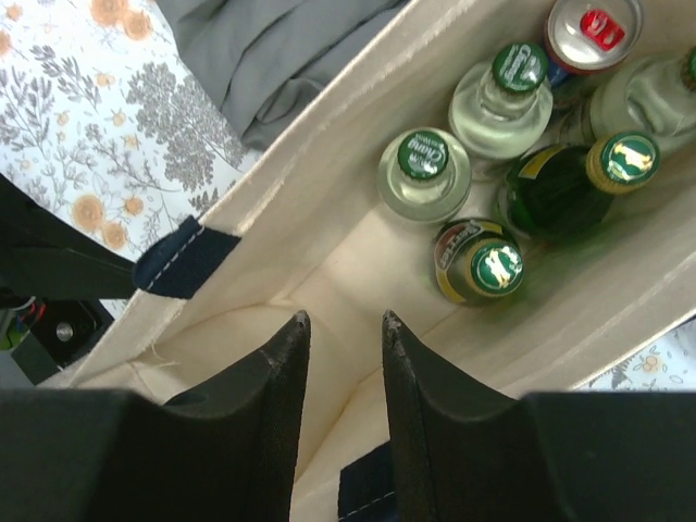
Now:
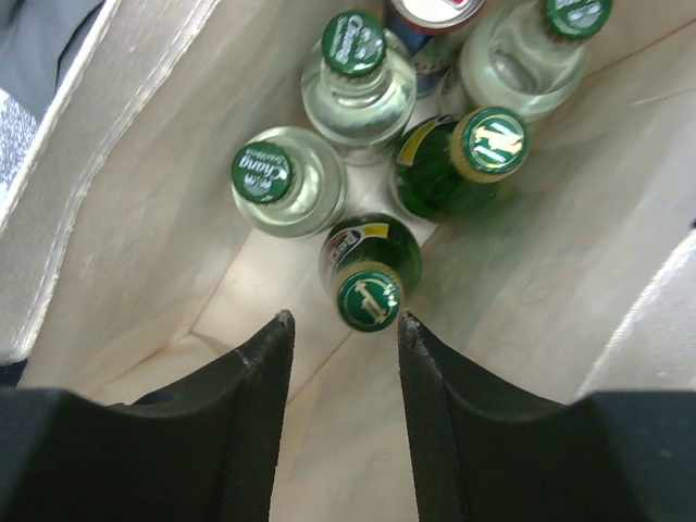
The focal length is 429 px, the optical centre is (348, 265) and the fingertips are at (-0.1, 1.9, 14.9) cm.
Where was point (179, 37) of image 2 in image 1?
[426, 34]
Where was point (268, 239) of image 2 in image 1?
[378, 229]
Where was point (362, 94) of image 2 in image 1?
[506, 111]
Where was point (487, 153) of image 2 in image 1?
[622, 167]
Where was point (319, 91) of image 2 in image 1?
[471, 103]
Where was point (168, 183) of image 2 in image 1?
[347, 147]
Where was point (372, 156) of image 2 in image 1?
[488, 172]
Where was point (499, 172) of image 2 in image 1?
[629, 183]
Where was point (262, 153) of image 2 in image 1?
[428, 139]
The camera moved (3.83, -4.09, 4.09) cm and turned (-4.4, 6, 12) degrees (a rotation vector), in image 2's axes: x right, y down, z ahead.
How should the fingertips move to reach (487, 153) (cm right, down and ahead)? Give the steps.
Match in image 1: (622, 167)
Lens distortion: small
Corrected for the turn = (622, 167) rotated by (4.4, -6, -12) degrees = (540, 89)
Shift in y = 89 − 153 = -64 px
Pixels from centre = 89 − 265 = -176 px
Depth = (focal length × move down − pixels from centre × move ahead) / shift = (429 × (-4.09) − (-176) × 4.09) / (-64) = (-1754.61 − (-719.84)) / (-64) = -1034.77 / (-64) = 16.2 cm
Right of the camera = (x − centre x) × depth / focal length = (487 − 348) × 16.2 / 429 = 5.2 cm
Down from the camera = (y − centre y) × depth / focal length = (153 − 265) × 16.2 / 429 = -4.2 cm
Offset = (right, down, depth) − fingertips = (5.2, -4.2, 16.2) − (-0.1, 1.9, 14.9) = (5.3, -6.1, 1.3) cm
Between the fingers? no
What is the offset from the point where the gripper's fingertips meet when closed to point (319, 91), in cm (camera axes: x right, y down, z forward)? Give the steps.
Match in image 1: (471, 103)
Lens distortion: small
Corrected for the turn = (471, 103) rotated by (4.4, -6, -12) degrees = (387, 50)
Shift in x = 387 − 319 = 68 px
Pixels from centre = 387 − 348 = 39 px
Depth = (focal length × move right − pixels from centre × move ahead) / shift = (429 × 3.83 − 39 × 4.09) / 68 = (1643.07 − 159.51) / 68 = 1483.56 / 68 = 21.8 cm
Right of the camera = (x − centre x) × depth / focal length = (319 − 348) × 21.8 / 429 = -1.5 cm
Down from the camera = (y − centre y) × depth / focal length = (91 − 265) × 21.8 / 429 = -8.8 cm
Offset = (right, down, depth) − fingertips = (-1.5, -8.8, 21.8) − (-0.1, 1.9, 14.9) = (-1.4, -10.7, 6.9) cm
Between the fingers? no
